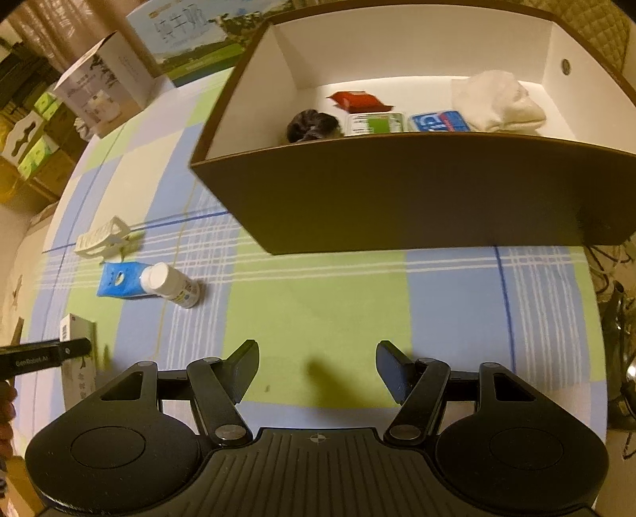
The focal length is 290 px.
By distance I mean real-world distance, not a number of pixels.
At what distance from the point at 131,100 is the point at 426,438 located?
66.1 centimetres

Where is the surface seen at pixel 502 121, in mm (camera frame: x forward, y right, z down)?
(218, 179, -149)

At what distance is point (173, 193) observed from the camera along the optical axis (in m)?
0.324

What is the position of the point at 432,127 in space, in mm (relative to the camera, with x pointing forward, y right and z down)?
(221, 100, -129)

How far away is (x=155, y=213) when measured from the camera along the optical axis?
32.0 cm

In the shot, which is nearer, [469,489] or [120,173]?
[469,489]

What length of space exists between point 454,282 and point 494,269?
0.036 metres

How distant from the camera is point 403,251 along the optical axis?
22.3 centimetres

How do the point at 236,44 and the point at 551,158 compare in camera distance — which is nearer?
the point at 551,158

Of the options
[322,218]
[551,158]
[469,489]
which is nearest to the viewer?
[469,489]

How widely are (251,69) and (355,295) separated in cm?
21.4

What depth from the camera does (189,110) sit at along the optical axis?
1.302ft

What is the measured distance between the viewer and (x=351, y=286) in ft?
0.734

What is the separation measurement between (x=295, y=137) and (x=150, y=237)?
7.90 inches

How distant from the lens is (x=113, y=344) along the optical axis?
0.265 m

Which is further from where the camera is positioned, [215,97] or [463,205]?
[215,97]

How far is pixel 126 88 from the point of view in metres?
0.401

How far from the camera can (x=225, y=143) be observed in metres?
0.179

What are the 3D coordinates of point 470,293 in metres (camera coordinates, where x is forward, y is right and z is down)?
(0.197, 0.112, 0.013)

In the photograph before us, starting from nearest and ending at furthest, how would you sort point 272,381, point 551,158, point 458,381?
point 458,381 < point 551,158 < point 272,381

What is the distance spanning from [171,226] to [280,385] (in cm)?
21.4

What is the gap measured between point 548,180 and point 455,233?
0.264 ft

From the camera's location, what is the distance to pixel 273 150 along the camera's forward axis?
0.133 metres
